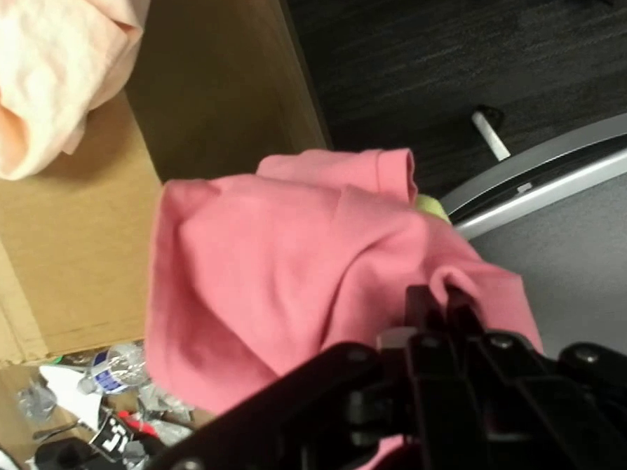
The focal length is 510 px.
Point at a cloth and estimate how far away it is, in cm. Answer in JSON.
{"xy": [292, 246], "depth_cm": 18.1}
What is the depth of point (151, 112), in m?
0.348
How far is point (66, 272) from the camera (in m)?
0.382
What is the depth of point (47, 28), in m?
0.280
